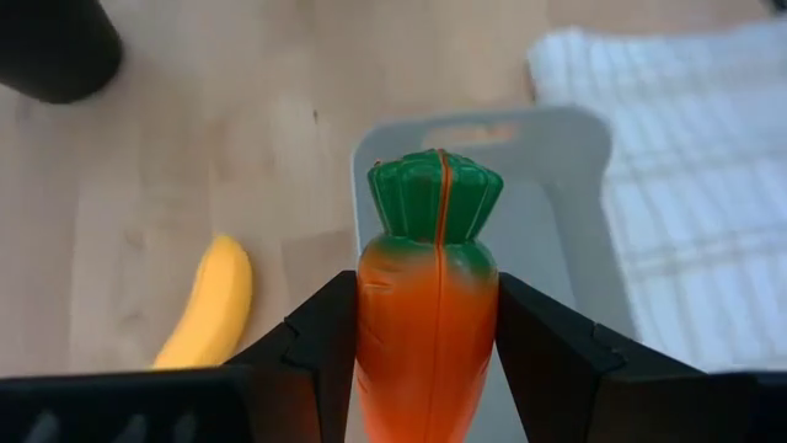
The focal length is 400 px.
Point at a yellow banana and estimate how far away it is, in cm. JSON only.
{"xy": [201, 345], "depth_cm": 22.2}
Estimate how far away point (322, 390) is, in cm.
6.7
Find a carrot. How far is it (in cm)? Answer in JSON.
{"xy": [427, 271], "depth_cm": 8.4}
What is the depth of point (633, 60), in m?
0.30
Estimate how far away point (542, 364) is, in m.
0.08
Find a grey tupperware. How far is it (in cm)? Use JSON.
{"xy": [545, 234], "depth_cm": 26.2}
